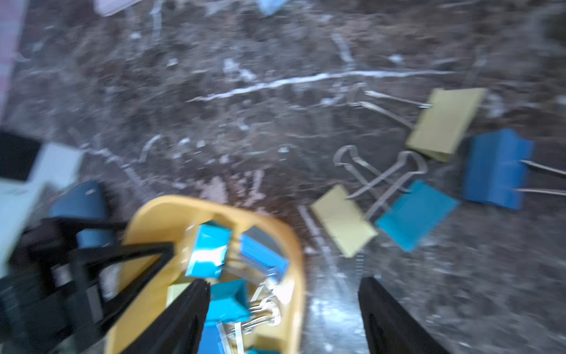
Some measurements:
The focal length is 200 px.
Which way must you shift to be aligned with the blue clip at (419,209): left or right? Right, no doubt.
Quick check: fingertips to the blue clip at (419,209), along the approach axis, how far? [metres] About 0.072 m along the axis.
